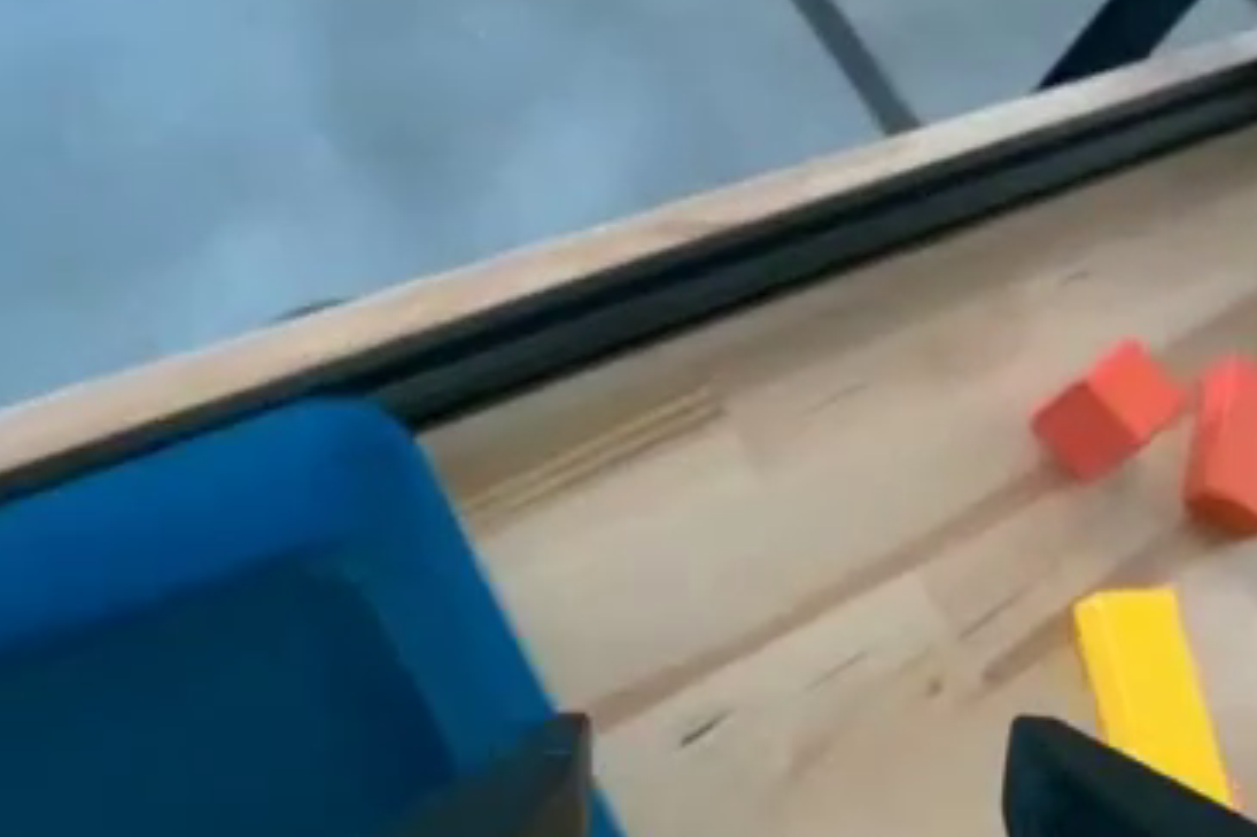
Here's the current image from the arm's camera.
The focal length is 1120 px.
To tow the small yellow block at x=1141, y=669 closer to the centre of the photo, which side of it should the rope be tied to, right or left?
left

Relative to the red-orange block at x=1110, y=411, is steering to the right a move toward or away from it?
toward

